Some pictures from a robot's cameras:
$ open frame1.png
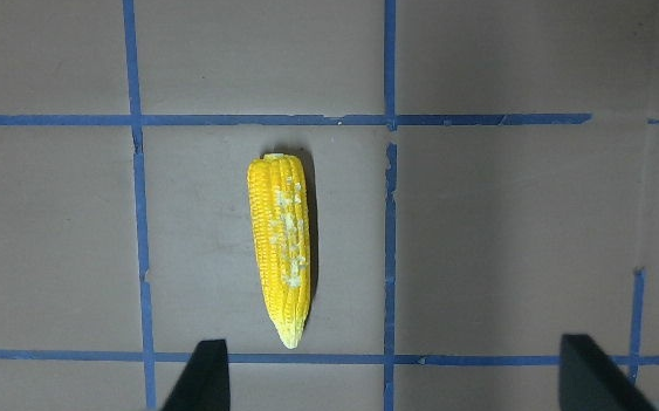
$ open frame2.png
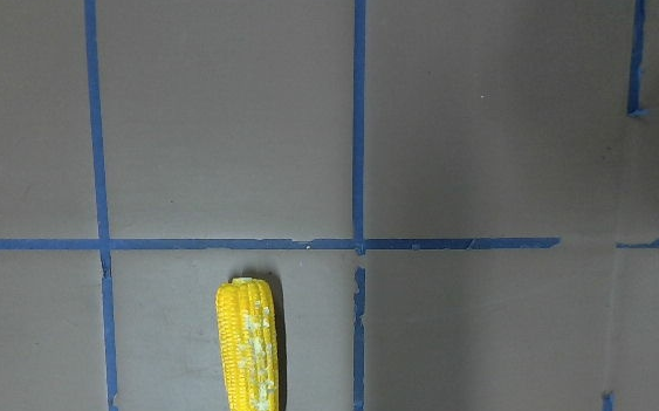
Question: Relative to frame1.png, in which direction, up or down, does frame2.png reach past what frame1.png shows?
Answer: up

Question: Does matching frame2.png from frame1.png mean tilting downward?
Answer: no

